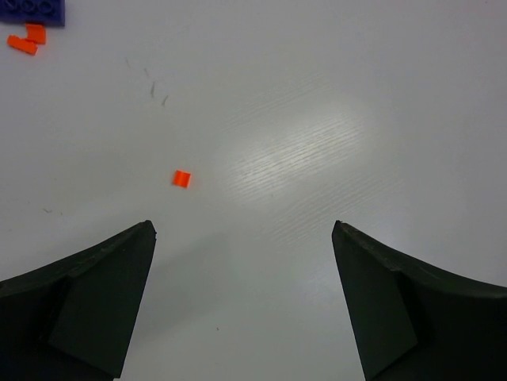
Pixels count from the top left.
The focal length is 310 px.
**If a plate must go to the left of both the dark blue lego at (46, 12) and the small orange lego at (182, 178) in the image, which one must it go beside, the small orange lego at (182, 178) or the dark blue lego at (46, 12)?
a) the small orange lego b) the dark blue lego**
b

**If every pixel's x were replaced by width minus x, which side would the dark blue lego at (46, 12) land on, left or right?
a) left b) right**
b

